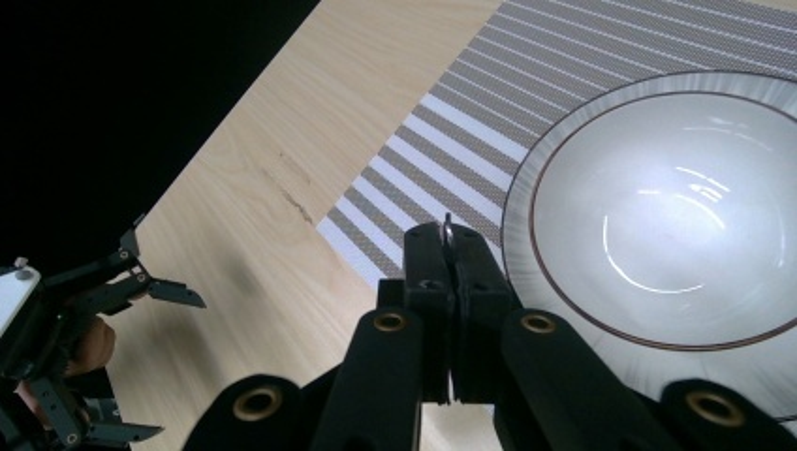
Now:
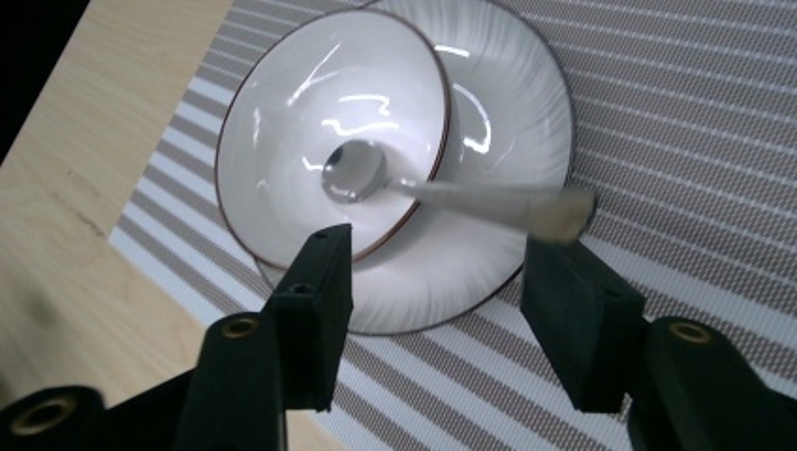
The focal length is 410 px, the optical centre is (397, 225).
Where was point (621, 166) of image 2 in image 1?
out of view
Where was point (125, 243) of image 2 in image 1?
[334, 234]
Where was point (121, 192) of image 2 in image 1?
[335, 185]
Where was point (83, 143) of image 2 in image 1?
[299, 131]
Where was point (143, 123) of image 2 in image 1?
[366, 125]
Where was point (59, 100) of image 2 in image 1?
[277, 85]
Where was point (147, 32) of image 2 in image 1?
[378, 41]
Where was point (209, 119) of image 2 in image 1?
[441, 138]
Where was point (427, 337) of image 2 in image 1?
hidden
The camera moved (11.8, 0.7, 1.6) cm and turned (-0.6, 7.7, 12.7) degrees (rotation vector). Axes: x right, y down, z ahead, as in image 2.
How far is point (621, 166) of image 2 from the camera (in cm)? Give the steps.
In image 1: out of view, so can't triangulate
Estimated depth: about 19.0 cm
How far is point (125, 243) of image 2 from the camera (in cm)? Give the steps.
In image 1: (334, 234)
Lens distortion: small
Without the rotation = (334, 234) rotated by (0.6, -7.7, -12.7) degrees = (280, 250)
Parallax in x = 280 - 125 = 155 px
Pixels from centre = 280 - 397 = -117 px
Depth = (focal length * move right - pixels from centre * move ahead) / parallax = (410 * 11.8 - (-117) * 1.6) / 155 = (4838 - (-187.2)) / 155 = 5025.2 / 155 = 32.4 cm
